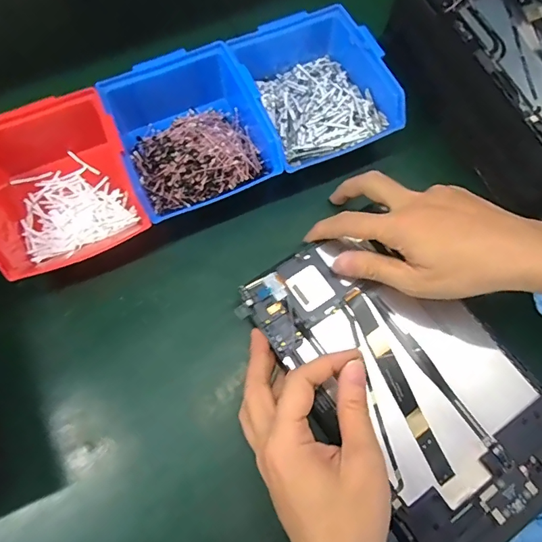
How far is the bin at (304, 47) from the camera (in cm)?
41.0
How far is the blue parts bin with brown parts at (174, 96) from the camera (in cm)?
39.7
